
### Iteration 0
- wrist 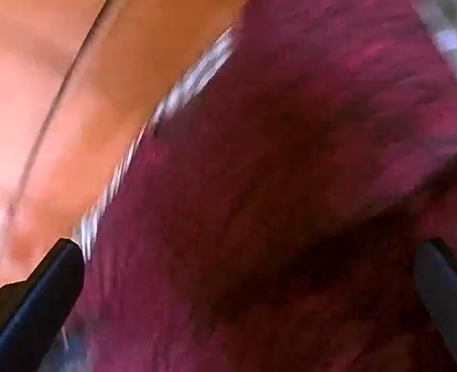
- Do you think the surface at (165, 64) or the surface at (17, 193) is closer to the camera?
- It looks like the surface at (165, 64) is nearer.

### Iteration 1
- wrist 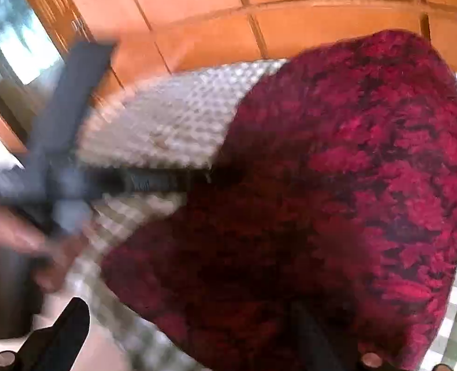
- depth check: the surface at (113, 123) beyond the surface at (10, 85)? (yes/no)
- no
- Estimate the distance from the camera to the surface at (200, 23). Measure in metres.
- I'd say 0.625 meters.
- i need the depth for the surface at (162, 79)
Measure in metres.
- About 0.788 meters from the camera.

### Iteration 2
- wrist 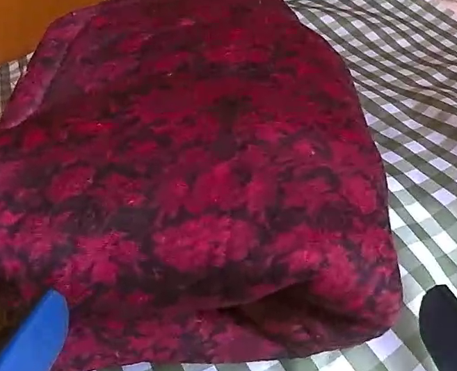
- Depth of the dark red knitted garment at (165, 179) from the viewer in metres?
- Its depth is about 0.159 meters.
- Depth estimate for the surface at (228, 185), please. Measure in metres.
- Estimated at 0.162 meters.
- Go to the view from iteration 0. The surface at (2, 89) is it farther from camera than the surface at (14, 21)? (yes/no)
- yes
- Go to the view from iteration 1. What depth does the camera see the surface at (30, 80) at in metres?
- Approximately 2.605 meters.
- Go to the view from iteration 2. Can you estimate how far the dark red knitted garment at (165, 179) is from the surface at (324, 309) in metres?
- My estimate is 0.085 meters.
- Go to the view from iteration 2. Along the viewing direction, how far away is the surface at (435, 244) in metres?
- The surface at (435, 244) sits about 0.255 meters away.
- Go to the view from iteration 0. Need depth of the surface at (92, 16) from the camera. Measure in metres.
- About 0.402 meters.
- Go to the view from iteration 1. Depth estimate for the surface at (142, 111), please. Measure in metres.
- Looks like 0.667 meters.
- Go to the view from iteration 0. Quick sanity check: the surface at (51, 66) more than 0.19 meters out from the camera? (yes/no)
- yes
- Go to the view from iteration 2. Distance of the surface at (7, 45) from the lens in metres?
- Roughly 0.525 meters from the viewpoint.
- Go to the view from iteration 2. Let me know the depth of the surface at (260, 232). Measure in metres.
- 0.155 meters from the camera.
